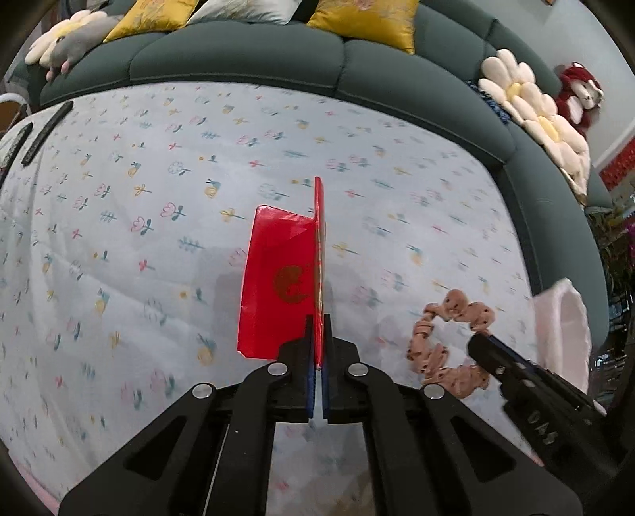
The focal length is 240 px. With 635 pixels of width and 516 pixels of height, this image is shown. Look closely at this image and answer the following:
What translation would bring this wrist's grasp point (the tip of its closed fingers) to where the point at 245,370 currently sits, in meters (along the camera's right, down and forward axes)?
(-0.048, 0.040, 0.015)

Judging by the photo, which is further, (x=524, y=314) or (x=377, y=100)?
(x=377, y=100)

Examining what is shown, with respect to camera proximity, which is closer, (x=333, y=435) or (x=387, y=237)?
(x=333, y=435)

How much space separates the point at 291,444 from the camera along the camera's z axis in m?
0.128

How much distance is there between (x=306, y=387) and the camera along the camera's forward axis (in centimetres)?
7.3

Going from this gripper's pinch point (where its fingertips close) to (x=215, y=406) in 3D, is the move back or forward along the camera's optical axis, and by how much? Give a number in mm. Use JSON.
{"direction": "back", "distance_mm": 69}

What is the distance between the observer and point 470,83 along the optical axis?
0.726 meters

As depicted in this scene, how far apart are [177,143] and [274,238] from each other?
0.608 feet

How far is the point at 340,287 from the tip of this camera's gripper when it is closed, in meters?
0.059

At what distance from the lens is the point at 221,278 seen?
16.8 cm

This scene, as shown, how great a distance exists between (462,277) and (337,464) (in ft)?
0.677

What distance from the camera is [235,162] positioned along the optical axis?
0.705 ft

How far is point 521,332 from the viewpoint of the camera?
210 millimetres

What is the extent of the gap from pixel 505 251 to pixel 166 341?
0.379 meters

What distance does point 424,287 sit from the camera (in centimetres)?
20.3

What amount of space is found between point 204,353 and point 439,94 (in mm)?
860

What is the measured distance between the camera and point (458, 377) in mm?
125

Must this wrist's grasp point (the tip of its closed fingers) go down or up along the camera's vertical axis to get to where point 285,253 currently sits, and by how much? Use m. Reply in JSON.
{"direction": "up", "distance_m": 0.037}

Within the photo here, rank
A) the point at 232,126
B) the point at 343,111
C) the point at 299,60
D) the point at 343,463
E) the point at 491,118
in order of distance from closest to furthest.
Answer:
the point at 343,463 → the point at 232,126 → the point at 343,111 → the point at 299,60 → the point at 491,118

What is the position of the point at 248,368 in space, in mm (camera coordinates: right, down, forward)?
(-47, 74, 146)

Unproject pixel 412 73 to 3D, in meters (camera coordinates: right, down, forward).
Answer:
(0.307, -0.600, 0.584)

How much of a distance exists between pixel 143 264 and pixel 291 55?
0.671 meters

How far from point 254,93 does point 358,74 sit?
44.4 cm

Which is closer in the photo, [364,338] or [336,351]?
[336,351]

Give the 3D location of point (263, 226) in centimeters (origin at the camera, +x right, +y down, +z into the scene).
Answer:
(-3.2, -1.8, 13.9)

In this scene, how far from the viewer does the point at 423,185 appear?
0.262 m

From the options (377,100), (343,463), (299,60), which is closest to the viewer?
(343,463)
